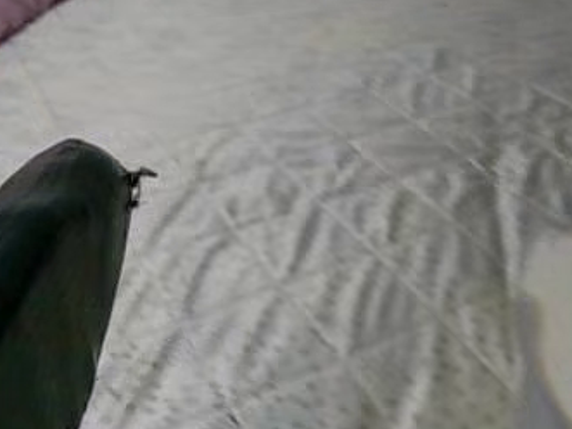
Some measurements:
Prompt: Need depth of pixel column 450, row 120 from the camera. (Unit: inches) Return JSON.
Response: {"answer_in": 33.7}

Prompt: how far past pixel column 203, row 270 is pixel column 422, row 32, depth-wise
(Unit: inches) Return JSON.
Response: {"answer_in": 16.1}

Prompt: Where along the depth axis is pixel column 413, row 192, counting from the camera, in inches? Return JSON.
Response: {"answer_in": 29.2}

